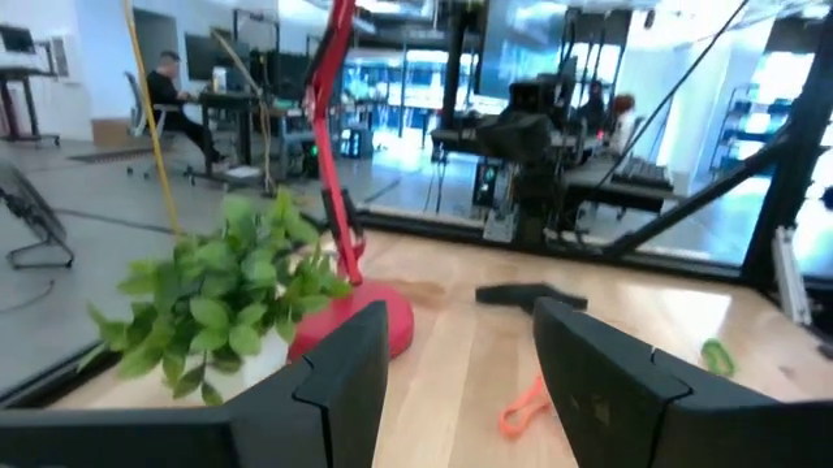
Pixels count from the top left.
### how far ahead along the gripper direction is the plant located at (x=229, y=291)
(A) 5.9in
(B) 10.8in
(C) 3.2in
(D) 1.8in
(A) 5.9in

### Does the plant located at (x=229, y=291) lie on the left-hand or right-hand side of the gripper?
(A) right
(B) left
(B) left

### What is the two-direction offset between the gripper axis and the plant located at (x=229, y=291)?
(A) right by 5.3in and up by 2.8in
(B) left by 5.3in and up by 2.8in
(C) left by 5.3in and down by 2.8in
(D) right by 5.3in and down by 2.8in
(C) left by 5.3in and down by 2.8in

